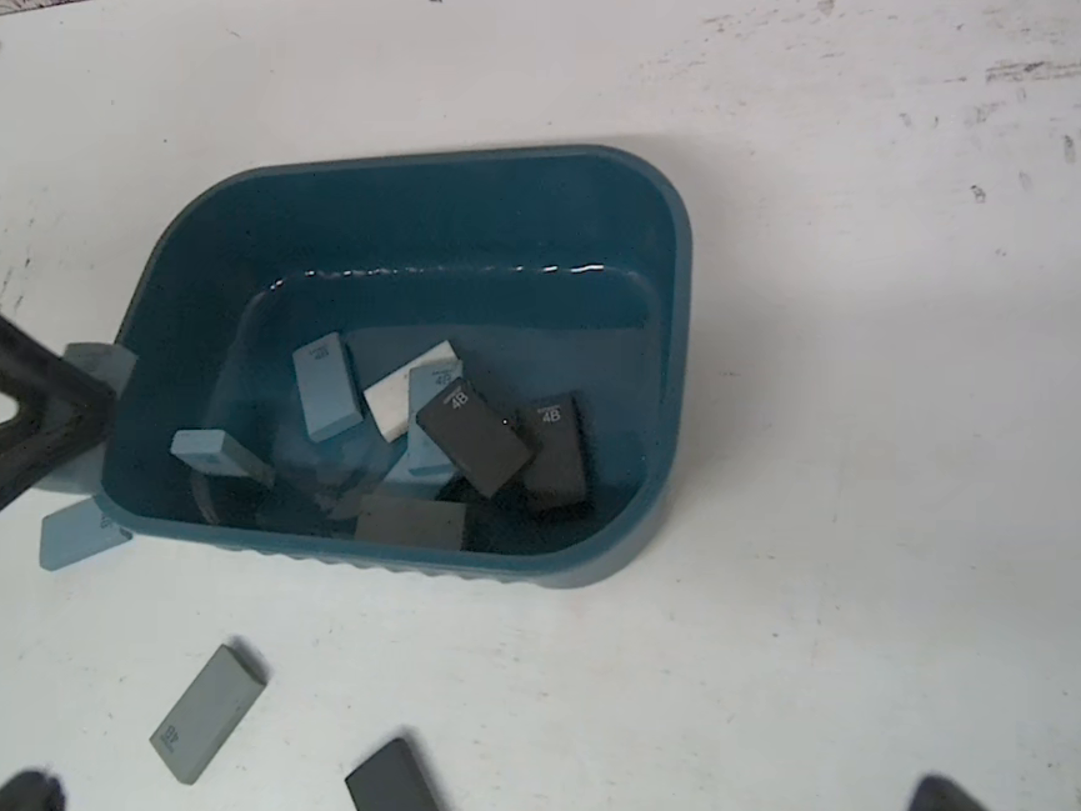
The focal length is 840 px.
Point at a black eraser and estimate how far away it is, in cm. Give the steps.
Pixel: (560, 477)
Edge pixels: (547, 398), (558, 510)
Apparent size = √((558 − 547)² + (510 − 398)²) = 113 px
Physical size ≈ 4.5 cm
Depth = focal length × physical size / apparent size = 840 × 4.5 / 113 = 33.5 cm
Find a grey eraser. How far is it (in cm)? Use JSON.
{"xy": [226, 685], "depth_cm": 34.4}
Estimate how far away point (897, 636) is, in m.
0.29
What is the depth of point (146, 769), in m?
0.35
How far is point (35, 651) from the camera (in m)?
0.39
